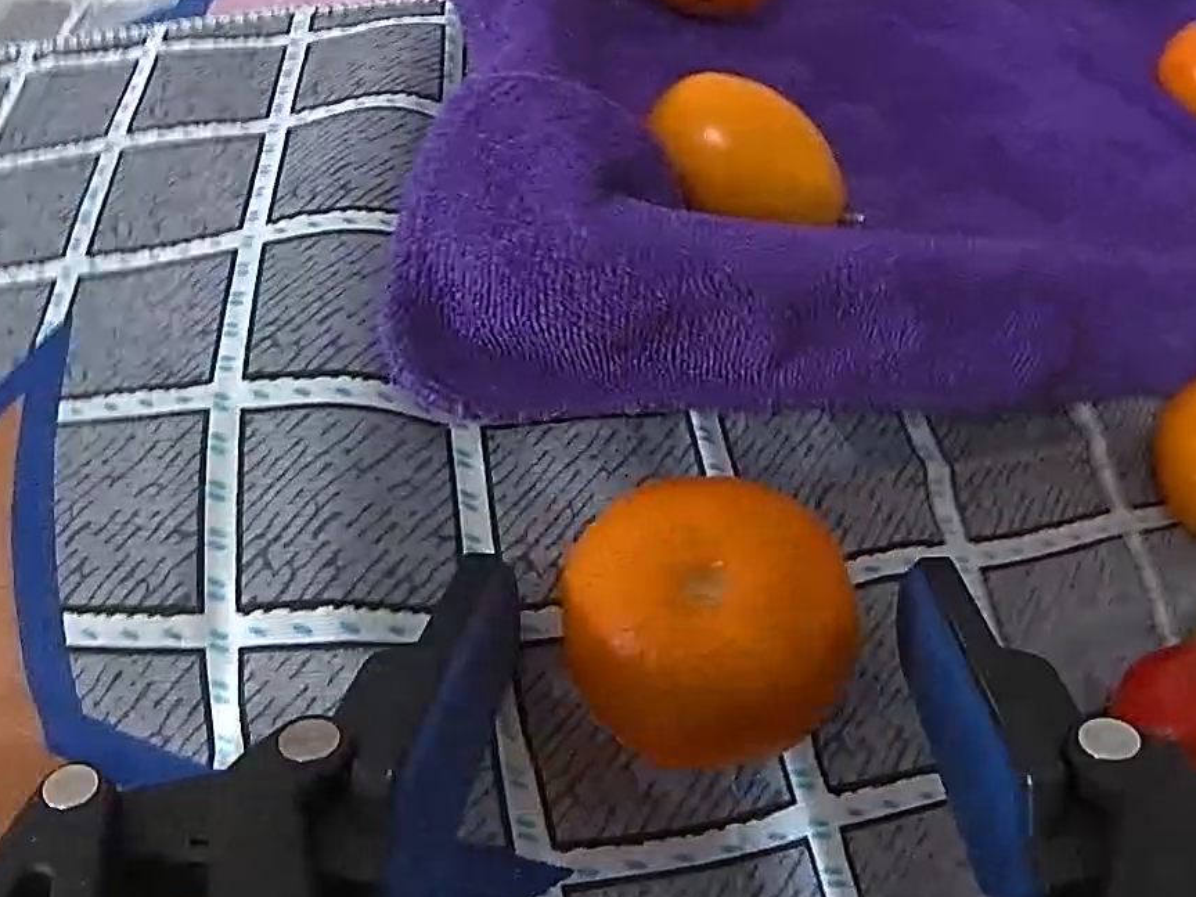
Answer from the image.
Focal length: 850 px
> how far away is the large orange from the camera in this shot
~9.7 centimeters
> Report the depth value at the towel.
~21.9 centimeters
> Width of the large orange greater than 2 centimeters? Reply YES or NO.
YES
